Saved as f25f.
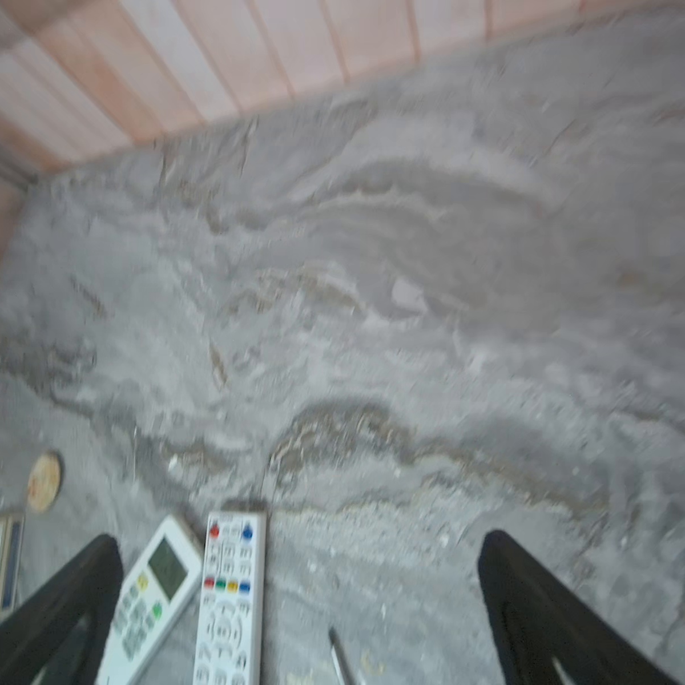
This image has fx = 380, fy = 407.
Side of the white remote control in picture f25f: left.
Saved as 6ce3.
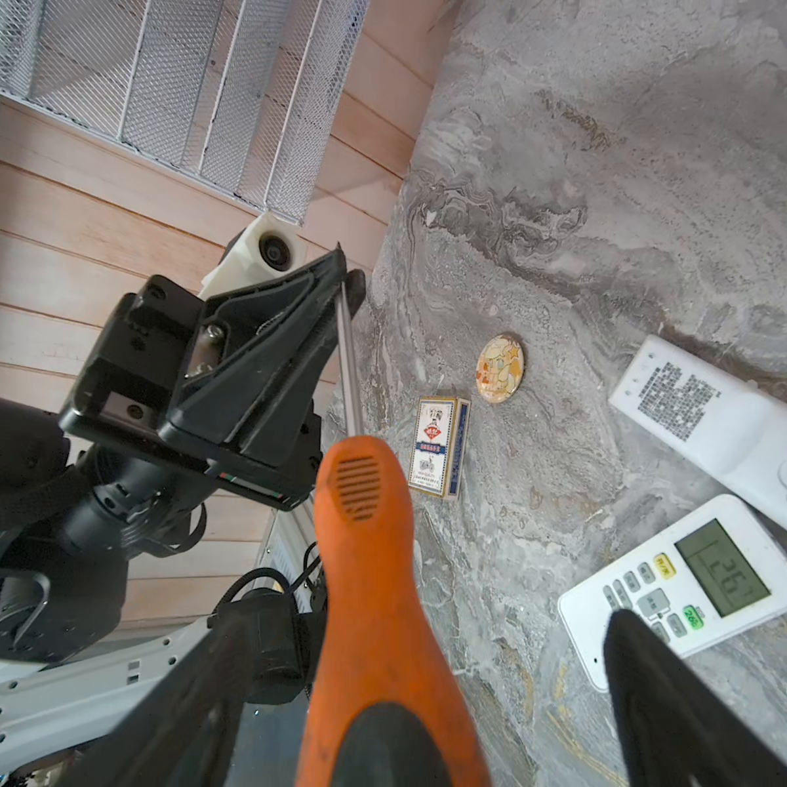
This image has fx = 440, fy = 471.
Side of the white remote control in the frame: right.
